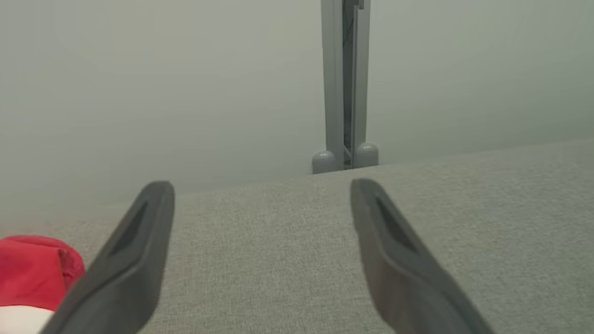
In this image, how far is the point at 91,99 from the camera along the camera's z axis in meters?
0.663

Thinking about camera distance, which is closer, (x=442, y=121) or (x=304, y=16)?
(x=304, y=16)

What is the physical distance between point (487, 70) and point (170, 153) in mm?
534

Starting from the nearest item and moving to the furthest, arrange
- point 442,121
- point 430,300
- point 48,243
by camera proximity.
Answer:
1. point 430,300
2. point 48,243
3. point 442,121

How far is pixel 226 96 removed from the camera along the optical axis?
69.0 centimetres

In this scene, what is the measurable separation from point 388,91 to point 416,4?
0.139 metres

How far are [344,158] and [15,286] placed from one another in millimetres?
591

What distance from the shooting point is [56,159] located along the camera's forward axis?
0.705m

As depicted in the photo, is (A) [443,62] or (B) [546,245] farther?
(A) [443,62]

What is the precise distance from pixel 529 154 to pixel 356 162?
13.57 inches

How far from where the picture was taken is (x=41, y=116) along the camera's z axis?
666 mm

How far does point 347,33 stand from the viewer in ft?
2.237

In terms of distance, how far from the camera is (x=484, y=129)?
788mm

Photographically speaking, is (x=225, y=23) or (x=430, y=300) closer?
(x=430, y=300)

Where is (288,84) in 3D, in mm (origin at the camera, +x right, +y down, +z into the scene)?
(-14, -130, 696)

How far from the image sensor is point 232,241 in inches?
14.82

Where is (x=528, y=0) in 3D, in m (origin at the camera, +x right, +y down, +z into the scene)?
(0.349, -0.252, 0.681)

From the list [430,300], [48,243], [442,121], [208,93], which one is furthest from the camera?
[442,121]

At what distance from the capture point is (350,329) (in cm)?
28.5

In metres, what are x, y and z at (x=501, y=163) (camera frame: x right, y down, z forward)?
(0.209, -0.003, 0.467)

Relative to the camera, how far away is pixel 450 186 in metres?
0.431

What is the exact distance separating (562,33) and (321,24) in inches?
15.25

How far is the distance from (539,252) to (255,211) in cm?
23.5
